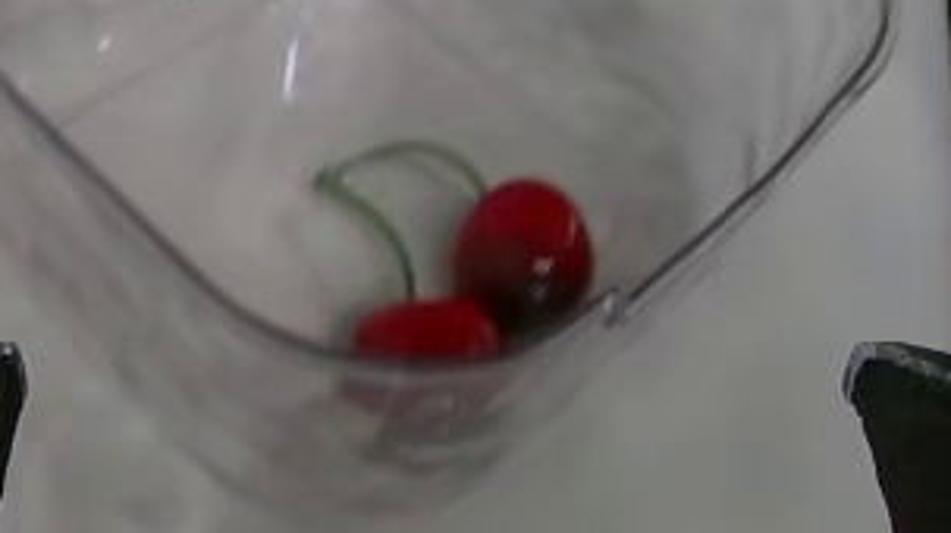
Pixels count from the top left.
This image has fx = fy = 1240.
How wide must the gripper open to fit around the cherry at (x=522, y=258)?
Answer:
28 millimetres.
